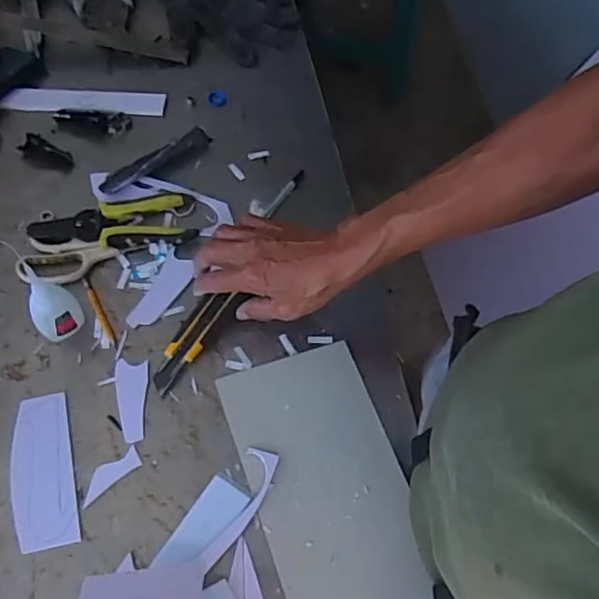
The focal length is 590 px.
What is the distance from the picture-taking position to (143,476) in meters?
0.517

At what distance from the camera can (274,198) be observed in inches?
27.05

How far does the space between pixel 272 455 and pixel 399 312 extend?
101.0 centimetres

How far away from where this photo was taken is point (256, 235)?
0.540m

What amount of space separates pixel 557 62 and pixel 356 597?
165.3 cm

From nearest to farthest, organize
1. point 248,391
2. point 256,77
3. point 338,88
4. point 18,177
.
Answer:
point 248,391, point 18,177, point 256,77, point 338,88

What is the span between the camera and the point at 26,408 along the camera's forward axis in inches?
21.19

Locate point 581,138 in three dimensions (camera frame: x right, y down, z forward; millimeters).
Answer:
(191, -108, 420)

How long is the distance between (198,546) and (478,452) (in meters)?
0.269

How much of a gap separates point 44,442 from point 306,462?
0.800 ft

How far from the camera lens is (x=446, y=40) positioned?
1.683 metres

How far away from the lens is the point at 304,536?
19.67 inches

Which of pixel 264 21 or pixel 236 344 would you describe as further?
pixel 264 21

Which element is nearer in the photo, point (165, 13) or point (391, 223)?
point (391, 223)

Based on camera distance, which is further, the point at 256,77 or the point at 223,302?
the point at 256,77

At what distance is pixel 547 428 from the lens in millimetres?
301

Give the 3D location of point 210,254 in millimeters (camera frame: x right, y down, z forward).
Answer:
(-83, -41, 552)

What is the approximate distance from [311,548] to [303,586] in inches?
1.27

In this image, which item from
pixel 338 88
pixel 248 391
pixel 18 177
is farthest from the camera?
pixel 338 88

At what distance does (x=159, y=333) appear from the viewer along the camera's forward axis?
0.588m

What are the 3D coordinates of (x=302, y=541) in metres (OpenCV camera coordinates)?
(0.003, 0.213, 0.497)

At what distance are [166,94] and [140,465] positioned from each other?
1.505 feet

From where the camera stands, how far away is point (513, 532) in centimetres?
30.0
